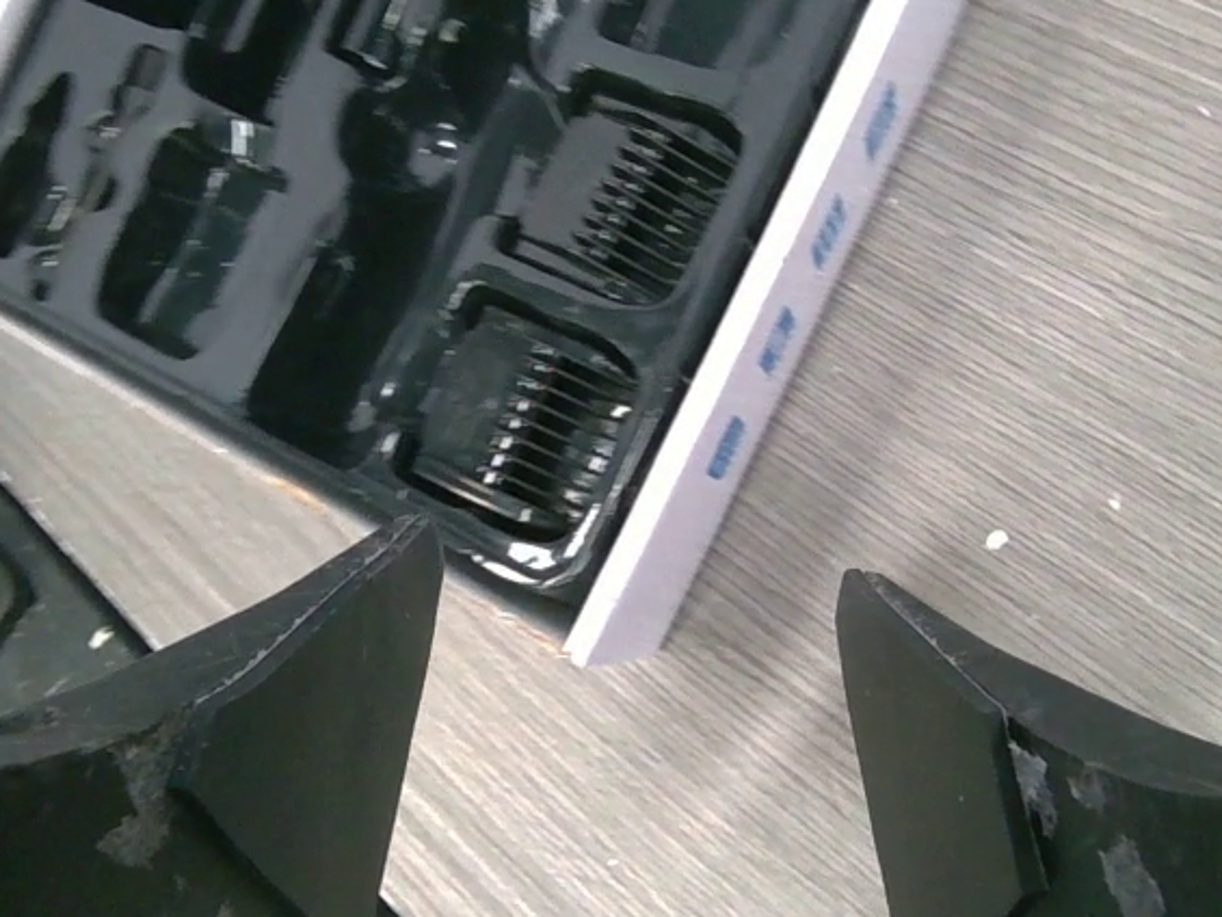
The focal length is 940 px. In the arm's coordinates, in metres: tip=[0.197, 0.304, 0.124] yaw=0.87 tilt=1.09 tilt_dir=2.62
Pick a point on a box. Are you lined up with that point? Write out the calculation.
Box: at (652, 340)
Where the gripper would land if it went straight down: (766, 614)
Offset right in the picture ≈ -0.014 m
Offset up in the picture ≈ 0.060 m
Picture right, in the arm's axes = (cos(yaw), sin(yaw)) = (cos(0.87), sin(0.87)) = (0.645, 0.764)
Picture up, in the arm's axes = (-sin(yaw), cos(yaw)) = (-0.764, 0.645)
Move = offset right × picture right + offset up × picture up = -0.014 × (0.645, 0.764) + 0.060 × (-0.764, 0.645) = (-0.055, 0.028) m
New position = tip + move = (0.197, 0.304) + (-0.055, 0.028) = (0.142, 0.332) m
Length of the move = √((-0.055)² + 0.028²) = 0.062 m
Lined up (within 0.02 m)? 0.062 ≥ 0.02, so no
